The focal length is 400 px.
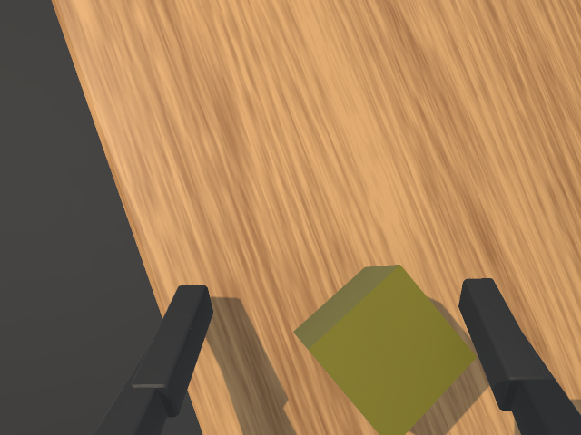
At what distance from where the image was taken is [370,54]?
0.146m

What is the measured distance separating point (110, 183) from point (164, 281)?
0.815 m

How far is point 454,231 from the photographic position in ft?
0.458

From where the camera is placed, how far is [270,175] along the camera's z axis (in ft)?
0.444

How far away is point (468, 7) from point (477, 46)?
17 millimetres

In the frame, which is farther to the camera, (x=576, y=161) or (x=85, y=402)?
(x=85, y=402)

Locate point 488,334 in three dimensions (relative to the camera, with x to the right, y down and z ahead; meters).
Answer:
(0.047, 0.028, 0.092)

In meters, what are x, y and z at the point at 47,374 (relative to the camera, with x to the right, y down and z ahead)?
(-0.455, 0.297, 0.804)

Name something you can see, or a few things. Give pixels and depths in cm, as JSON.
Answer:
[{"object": "block", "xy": [386, 347], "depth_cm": 9.9}]

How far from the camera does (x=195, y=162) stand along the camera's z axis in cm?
13.3

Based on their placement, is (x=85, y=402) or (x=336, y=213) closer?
(x=336, y=213)

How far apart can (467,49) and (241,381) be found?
146 millimetres

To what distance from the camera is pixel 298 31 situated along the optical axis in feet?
0.472

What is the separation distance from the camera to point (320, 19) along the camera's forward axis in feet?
0.477

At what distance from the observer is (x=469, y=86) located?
14.9cm

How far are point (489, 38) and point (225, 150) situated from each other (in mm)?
113

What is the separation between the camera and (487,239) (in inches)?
5.54
